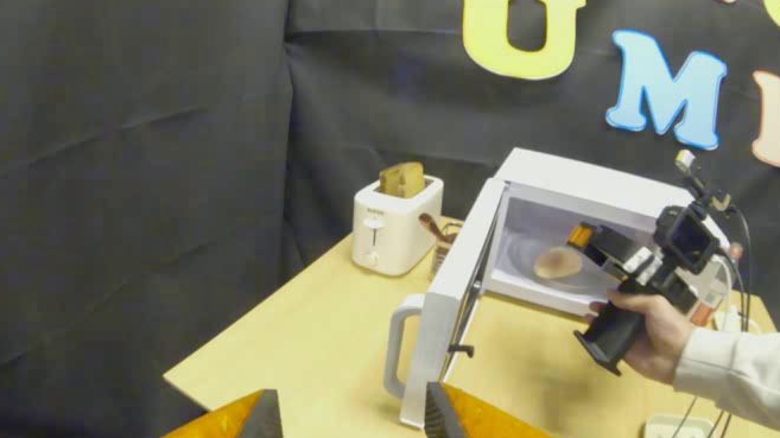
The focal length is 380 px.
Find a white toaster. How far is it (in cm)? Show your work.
Pixel: (395, 224)
Edges: (354, 223), (424, 226)
Apparent size = sqrt((424 - 354)^2 + (226 - 223)^2) = 70 px
Actual size: about 14.5 cm
Depth = focal length * actual size / apparent size = 380 * 14.5 / 70 = 78.7 cm
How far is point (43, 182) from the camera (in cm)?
55.5
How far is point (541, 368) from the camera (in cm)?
54.7
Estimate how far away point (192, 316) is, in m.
0.982
